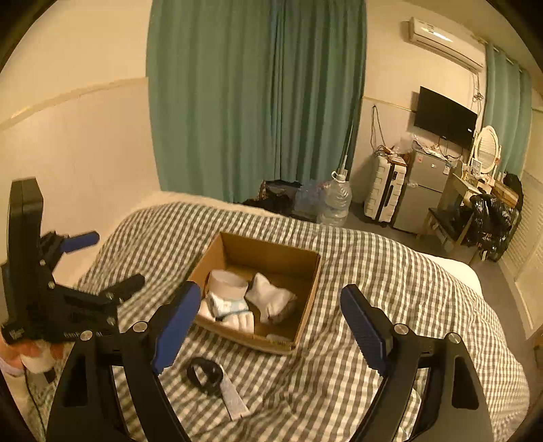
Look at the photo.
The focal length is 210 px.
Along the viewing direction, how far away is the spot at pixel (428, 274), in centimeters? Approximately 38.7 cm
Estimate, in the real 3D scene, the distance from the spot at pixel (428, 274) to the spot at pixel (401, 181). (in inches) Approximately 59.0 in
